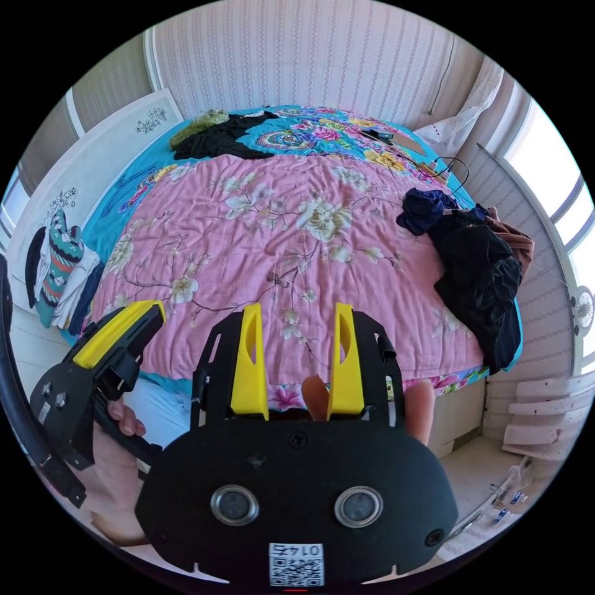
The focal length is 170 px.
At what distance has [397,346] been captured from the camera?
0.428 m

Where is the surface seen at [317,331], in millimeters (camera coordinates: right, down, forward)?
(50, 68, 436)

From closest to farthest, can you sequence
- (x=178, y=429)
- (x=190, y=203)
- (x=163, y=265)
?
(x=178, y=429) < (x=163, y=265) < (x=190, y=203)

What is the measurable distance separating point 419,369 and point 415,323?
138mm

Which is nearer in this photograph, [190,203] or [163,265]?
[163,265]

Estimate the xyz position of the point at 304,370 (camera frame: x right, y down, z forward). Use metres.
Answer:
(0.015, 0.160, 0.405)

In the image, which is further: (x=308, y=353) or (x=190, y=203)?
(x=190, y=203)

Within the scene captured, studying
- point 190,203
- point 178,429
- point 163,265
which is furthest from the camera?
point 190,203

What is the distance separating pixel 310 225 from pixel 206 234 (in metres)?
0.353

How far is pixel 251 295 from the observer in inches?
17.82

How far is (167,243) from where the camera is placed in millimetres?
503

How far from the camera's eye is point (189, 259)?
0.484 m

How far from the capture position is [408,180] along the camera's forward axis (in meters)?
0.699

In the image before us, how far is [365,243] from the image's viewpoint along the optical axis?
1.732 ft

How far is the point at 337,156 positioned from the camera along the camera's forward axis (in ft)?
2.360

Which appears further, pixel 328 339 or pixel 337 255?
pixel 337 255

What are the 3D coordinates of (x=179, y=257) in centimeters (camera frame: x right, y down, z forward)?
(-38.9, -15.3, 48.5)

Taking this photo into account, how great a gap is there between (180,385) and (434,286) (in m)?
0.868

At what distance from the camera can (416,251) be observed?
0.534 metres

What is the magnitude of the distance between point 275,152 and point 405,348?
104.8cm

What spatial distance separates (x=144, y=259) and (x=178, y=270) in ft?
0.656

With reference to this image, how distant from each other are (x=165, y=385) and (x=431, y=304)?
0.885 meters

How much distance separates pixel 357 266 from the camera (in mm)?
494
